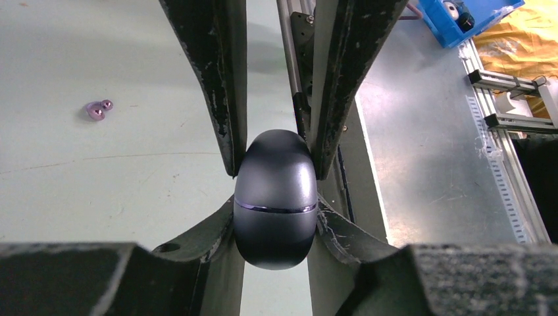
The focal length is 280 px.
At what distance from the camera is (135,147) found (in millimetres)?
346

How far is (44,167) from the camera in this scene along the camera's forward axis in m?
0.303

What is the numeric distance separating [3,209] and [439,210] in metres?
0.614

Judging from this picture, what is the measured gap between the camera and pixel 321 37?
76mm

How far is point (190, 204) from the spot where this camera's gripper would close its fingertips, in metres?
0.233

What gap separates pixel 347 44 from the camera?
0.069 metres

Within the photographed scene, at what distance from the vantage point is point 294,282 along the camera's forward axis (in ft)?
1.218

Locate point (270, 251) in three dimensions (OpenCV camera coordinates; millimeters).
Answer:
(-3, 29, 89)

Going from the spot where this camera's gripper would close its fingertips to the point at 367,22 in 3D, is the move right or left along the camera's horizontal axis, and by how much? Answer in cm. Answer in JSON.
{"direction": "right", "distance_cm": 2.2}

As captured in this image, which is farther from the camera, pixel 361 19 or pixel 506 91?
pixel 506 91

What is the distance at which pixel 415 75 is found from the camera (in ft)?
2.027

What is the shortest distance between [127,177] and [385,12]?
34.2 centimetres

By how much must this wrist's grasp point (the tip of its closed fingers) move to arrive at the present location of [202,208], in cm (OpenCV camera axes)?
(-9.7, 4.4, 20.6)

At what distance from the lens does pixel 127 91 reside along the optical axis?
363 mm

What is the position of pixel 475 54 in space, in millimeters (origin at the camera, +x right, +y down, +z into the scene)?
(526, -281, 759)

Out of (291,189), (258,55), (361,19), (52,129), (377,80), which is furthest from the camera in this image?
(377,80)

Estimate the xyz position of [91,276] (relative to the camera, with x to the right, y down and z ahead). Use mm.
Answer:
(-21, 13, 32)

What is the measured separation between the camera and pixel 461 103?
655 mm

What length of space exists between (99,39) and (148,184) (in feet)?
0.680

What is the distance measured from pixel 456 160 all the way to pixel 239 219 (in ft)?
2.022

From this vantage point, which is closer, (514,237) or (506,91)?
(514,237)

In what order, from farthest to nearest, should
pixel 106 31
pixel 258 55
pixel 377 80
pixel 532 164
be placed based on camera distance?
pixel 532 164 → pixel 377 80 → pixel 258 55 → pixel 106 31

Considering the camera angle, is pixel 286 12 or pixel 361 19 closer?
pixel 361 19

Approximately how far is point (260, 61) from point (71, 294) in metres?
0.467

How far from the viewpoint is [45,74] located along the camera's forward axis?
332mm

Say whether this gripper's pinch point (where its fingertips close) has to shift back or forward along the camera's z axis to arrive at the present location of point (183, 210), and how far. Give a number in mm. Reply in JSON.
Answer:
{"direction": "forward", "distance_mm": 196}

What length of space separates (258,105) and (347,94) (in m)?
0.368
